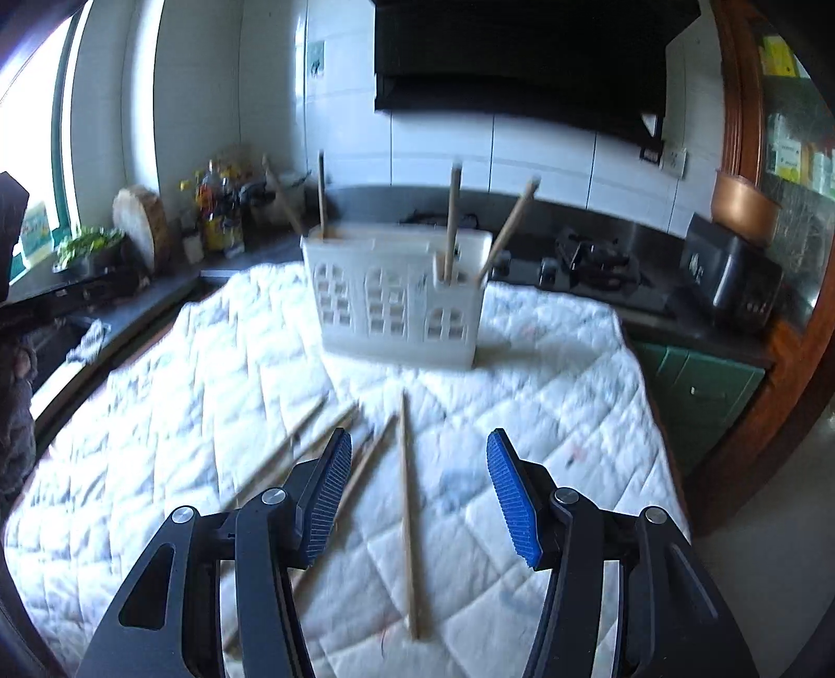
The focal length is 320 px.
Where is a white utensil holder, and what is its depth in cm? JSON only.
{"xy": [386, 304], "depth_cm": 32.6}
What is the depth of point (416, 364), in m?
0.365
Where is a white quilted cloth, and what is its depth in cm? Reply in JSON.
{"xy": [181, 424], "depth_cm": 28.2}
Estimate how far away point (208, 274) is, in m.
0.710
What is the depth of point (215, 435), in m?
0.276
